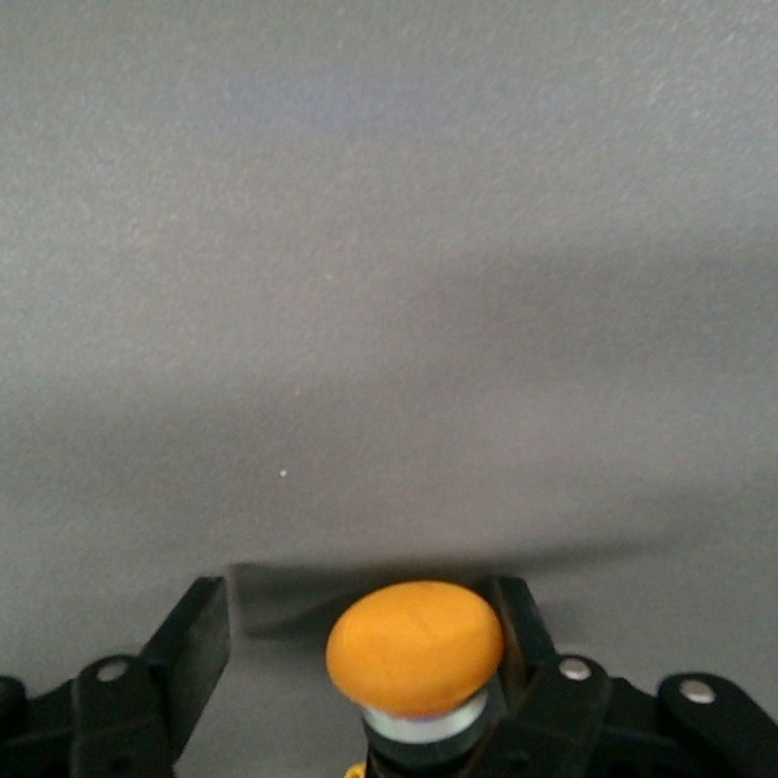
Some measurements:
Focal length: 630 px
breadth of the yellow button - 3.7cm
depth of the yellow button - 13.2cm
